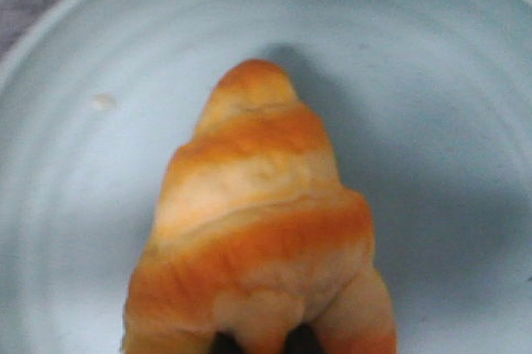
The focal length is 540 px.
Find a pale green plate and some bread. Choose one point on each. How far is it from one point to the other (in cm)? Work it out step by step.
Pale green plate: at (470, 115), depth ~ 17.3 cm
Bread: at (258, 249), depth ~ 11.3 cm
Gap in the image plane ~ 7.7 cm
Depth gap = 17.3 - 11.3 = 6.0 cm
Distance = sqrt(gap in the image plane**2 + depth gap**2) = sqrt(7.7**2 + 6.0**2) = 9.8 cm
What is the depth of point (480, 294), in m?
0.18
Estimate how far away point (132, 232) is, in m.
0.17
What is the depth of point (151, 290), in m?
0.12
